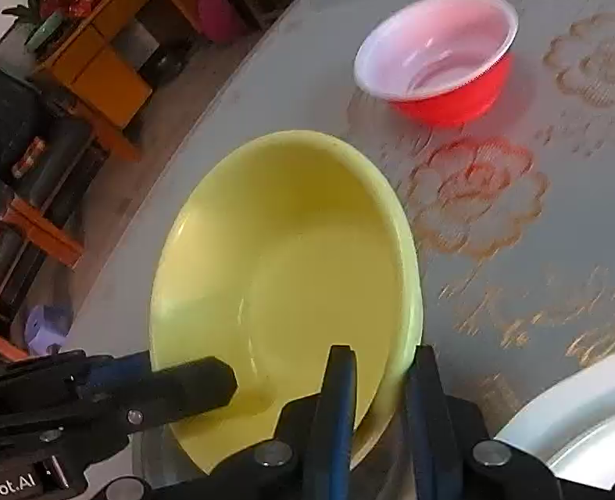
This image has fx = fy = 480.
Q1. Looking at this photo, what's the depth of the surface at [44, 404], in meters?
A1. 0.179 meters.

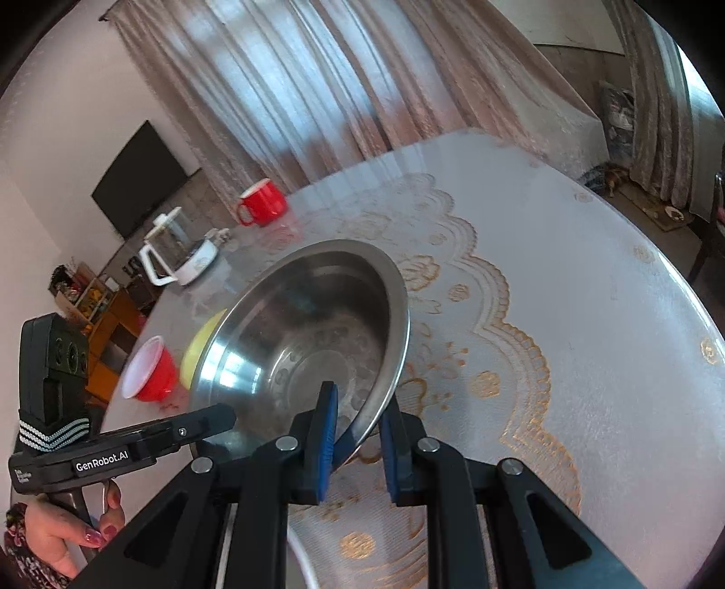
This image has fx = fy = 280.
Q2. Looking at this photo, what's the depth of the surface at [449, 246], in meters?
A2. 0.283 meters.

